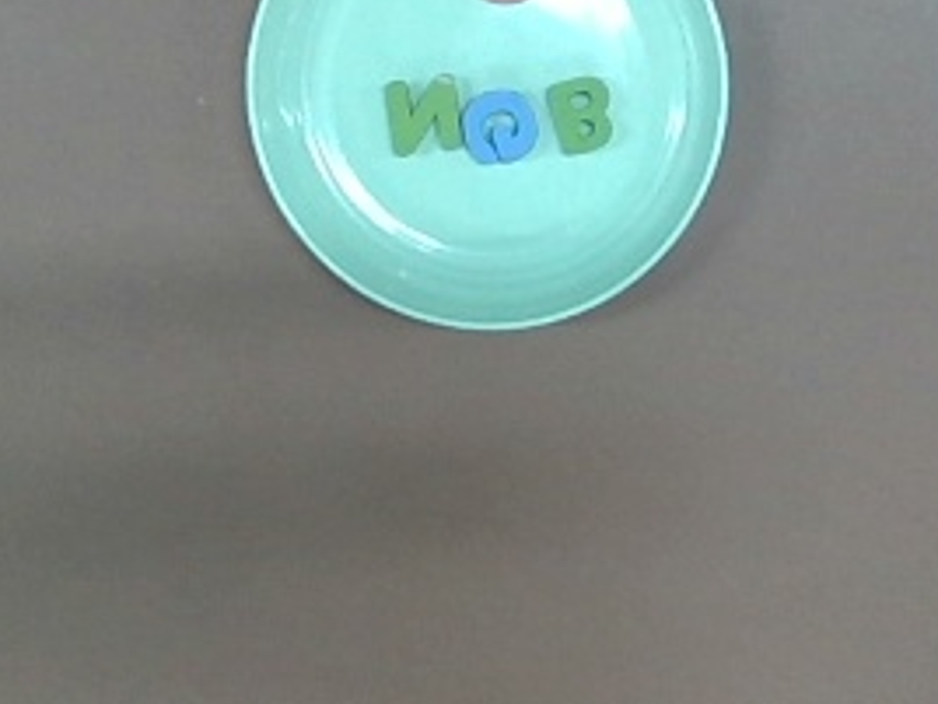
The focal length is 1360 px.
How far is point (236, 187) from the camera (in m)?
0.590
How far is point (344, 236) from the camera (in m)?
0.574
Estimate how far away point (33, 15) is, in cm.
58.0
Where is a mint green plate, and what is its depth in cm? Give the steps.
Position in the image: (491, 253)
Endpoints: (246, 87), (726, 87)
Span in pixels = 726 - 246 = 480 px
Actual span ≈ 19.8 cm
Distance = focal length × actual span / span in pixels = 1360 × 19.8 / 480 = 56.1 cm
